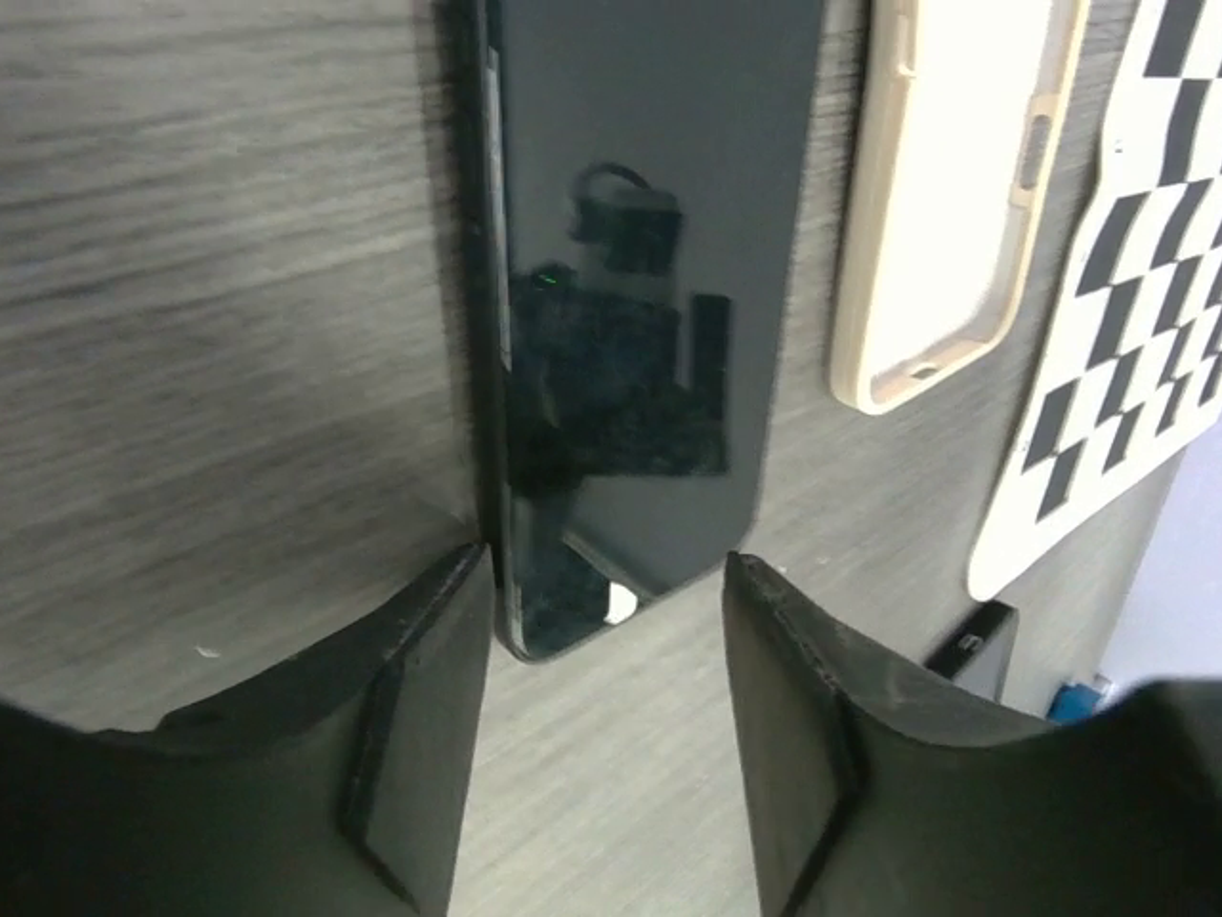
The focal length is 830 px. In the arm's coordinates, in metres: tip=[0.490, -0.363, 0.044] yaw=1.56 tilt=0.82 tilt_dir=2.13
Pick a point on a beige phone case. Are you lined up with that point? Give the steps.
Beige phone case: pixel (965, 104)
Where the gripper would land if lowered straight down: (565, 539)
Gap right in the picture ≈ 0.117 m
Gap up in the picture ≈ 0.072 m
Picture right, in the arm's axes = (cos(yaw), sin(yaw)) = (cos(1.56), sin(1.56)) = (0.011, 1.000)
Picture up, in the arm's axes = (-sin(yaw), cos(yaw)) = (-1.000, 0.011)
Move = gap right × picture right + gap up × picture up = 0.117 × (0.011, 1.000) + 0.072 × (-1.000, 0.011) = (-0.071, 0.118) m
Target = tip + move = (0.490, -0.363) + (-0.071, 0.118) = (0.419, -0.245) m
Distance to move = √((-0.071)² + 0.118²) = 0.138 m
Lined up (within 0.02 m)? 0.138 ≥ 0.02, so no
